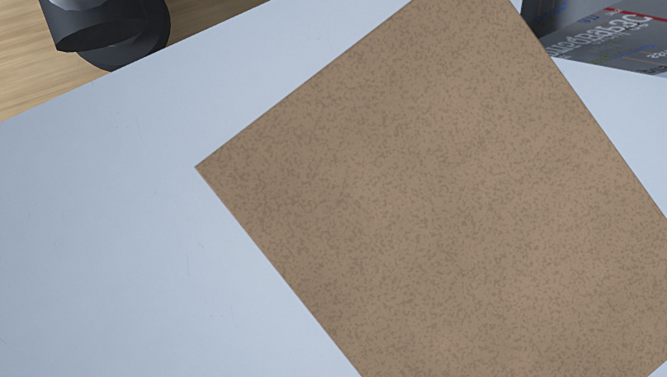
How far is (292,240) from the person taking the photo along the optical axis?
0.799 ft

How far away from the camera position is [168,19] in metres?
0.744

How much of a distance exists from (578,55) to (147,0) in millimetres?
560

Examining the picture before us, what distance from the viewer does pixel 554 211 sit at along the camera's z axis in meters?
0.255

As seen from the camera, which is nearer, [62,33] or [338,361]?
[338,361]

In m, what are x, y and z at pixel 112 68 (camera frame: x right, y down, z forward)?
(-0.243, -0.133, 0.727)

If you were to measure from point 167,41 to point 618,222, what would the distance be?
0.611 meters

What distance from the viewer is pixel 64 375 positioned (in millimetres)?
276

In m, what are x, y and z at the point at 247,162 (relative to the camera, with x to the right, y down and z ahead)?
(-0.031, -0.010, 0.241)

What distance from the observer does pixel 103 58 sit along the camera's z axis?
0.723 m

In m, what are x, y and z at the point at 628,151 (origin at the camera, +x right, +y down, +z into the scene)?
(0.135, -0.017, 0.301)

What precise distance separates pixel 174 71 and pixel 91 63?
49.8 centimetres

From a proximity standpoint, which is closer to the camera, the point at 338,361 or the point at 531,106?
the point at 531,106

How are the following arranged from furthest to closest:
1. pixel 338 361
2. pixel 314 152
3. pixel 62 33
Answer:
pixel 62 33
pixel 338 361
pixel 314 152

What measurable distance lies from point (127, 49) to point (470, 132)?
0.566 metres

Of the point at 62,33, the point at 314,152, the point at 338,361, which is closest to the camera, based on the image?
the point at 314,152

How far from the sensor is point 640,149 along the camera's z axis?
0.991 feet

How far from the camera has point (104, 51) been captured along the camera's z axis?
2.371ft

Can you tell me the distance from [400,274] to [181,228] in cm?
9.6

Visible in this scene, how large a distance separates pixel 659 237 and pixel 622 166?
1.27 inches

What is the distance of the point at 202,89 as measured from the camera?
10.97 inches

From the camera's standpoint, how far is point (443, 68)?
9.77 inches
